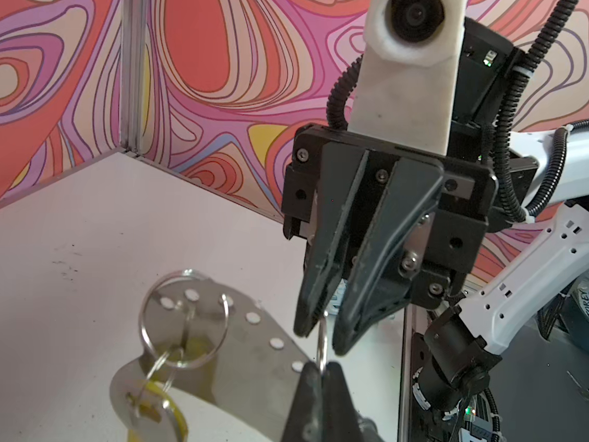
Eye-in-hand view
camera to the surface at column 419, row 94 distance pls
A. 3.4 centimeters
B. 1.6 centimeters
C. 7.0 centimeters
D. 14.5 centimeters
D
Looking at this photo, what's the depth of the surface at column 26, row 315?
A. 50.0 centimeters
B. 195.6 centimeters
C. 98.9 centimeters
A
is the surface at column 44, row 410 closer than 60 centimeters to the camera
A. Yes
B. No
A
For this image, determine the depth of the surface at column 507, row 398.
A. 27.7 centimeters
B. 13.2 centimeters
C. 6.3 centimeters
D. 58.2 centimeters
D
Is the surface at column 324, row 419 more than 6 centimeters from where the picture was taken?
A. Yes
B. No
A
